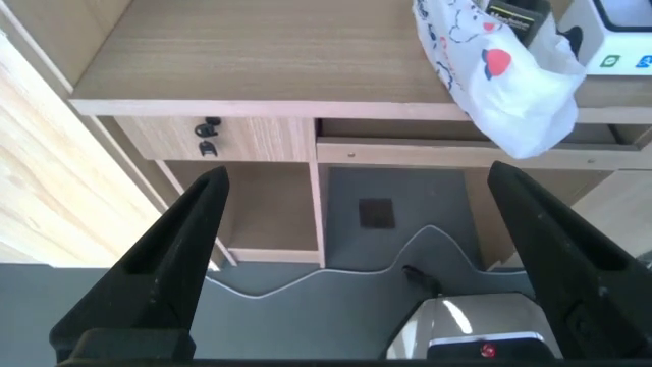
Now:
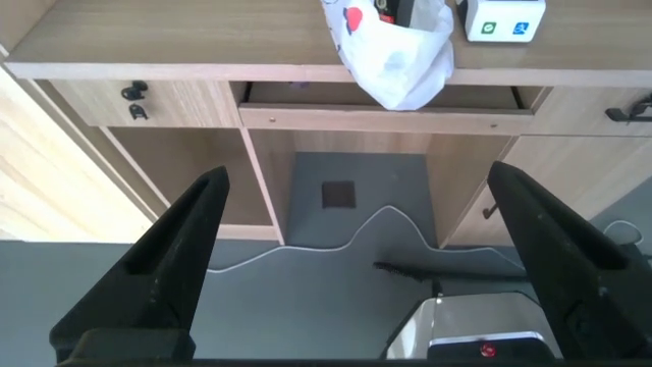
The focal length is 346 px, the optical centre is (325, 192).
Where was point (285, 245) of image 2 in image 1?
[325, 268]
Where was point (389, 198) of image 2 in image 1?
[430, 217]
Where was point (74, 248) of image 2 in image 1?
[103, 272]
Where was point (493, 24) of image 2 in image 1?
[616, 58]
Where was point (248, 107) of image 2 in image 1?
[326, 142]
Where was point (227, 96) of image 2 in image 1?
[308, 131]
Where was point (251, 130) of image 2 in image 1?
[320, 164]
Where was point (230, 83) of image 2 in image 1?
[316, 119]
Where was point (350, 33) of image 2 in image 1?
[490, 77]
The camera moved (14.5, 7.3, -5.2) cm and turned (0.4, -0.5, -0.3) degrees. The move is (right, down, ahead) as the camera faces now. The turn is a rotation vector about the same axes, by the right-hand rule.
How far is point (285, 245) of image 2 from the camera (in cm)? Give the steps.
Match in image 1: (325, 268)
Lens distortion: small
Without the rotation = (325, 268) rotated by (-0.4, 0.5, 0.3) degrees = (328, 271)
Disparity in x = 328 − 285 = 43 px
Pixels from centre = 328 − 325 = 3 px
Depth = (focal length × move right − pixels from centre × move ahead) / disparity = (346 × 14.5 − 3 × (-5.2)) / 43 = (5017 − (-15.6)) / 43 = 5032.6 / 43 = 117.0 cm
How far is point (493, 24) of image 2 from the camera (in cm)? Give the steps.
Match in image 1: (616, 58)
Lens distortion: small
Without the rotation = (616, 58) rotated by (-0.4, 0.5, 0.3) degrees = (621, 61)
Disparity in x = 621 − 493 = 128 px
Pixels from centre = 621 − 325 = 296 px
Depth = (focal length × move right − pixels from centre × move ahead) / disparity = (346 × 14.5 − 296 × (-5.2)) / 128 = (5017 − (-1539.2)) / 128 = 6556.2 / 128 = 51.2 cm
